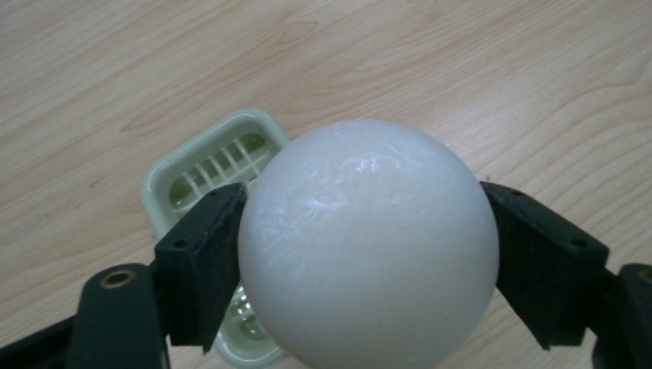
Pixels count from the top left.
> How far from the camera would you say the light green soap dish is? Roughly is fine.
0.20 m
